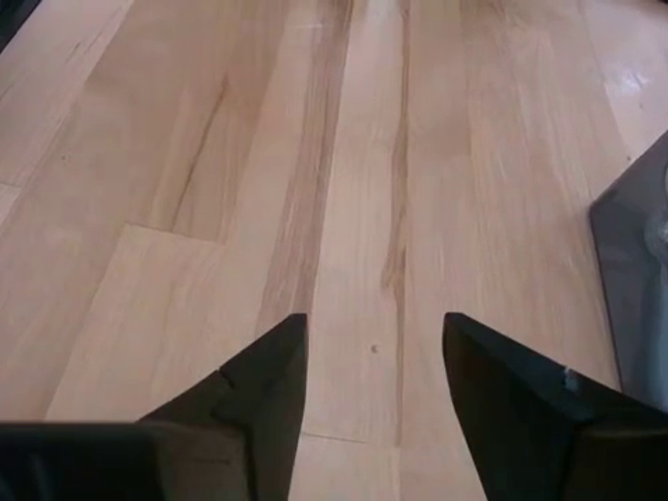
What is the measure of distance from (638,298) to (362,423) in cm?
19.1

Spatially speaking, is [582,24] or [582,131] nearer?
[582,131]

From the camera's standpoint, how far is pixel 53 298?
0.183 m

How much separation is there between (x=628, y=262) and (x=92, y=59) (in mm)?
341

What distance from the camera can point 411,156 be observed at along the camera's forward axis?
0.932ft

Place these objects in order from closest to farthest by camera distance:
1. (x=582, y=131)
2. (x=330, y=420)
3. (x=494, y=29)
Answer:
(x=330, y=420) < (x=582, y=131) < (x=494, y=29)

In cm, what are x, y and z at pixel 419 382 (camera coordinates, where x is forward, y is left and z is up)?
(21.2, -4.0, -6.2)

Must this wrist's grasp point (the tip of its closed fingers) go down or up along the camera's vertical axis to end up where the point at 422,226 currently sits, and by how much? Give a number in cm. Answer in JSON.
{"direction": "up", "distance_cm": 3.3}

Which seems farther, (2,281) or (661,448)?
(2,281)

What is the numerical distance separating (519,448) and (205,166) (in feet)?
0.674

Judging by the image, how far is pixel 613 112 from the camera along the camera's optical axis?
381 millimetres

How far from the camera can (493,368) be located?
0.079 meters

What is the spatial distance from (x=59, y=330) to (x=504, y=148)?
285 mm

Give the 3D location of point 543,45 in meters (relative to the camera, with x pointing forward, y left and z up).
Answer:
(0.403, -0.187, 0.183)

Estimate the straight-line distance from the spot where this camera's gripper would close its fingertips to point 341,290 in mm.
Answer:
114

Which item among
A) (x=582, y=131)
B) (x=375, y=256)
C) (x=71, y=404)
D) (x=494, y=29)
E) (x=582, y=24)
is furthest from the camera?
(x=582, y=24)

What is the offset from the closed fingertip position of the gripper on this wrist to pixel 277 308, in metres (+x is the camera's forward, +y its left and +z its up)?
(0.100, 0.036, -0.008)

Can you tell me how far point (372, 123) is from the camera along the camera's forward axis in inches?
11.34

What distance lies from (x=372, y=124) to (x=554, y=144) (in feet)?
0.481

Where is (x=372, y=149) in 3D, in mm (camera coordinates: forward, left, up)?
(277, -23, 62)

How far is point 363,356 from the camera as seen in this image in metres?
0.210

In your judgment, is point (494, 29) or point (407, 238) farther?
point (494, 29)

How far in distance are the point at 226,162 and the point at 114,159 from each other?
5.4 cm

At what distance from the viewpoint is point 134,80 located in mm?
251

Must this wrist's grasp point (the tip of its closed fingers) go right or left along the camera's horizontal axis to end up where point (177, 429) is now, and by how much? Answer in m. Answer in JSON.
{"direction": "left", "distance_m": 0.023}

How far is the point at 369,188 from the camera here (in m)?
0.261

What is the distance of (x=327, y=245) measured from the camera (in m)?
0.234
